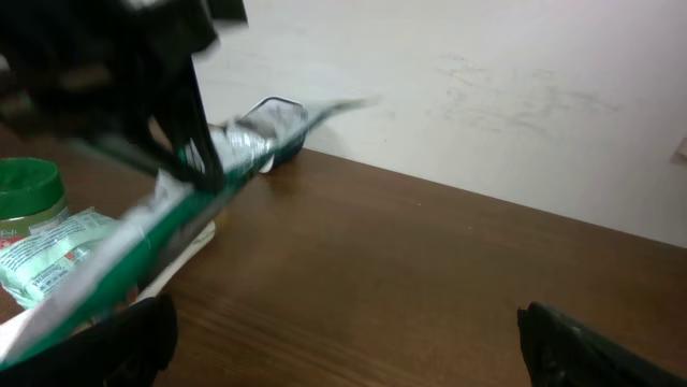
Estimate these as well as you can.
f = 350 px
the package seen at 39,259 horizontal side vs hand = Left
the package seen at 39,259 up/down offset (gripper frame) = 8.7 centimetres down
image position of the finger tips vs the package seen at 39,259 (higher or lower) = Lower
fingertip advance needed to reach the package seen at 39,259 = 14.8 centimetres
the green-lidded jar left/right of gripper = Left
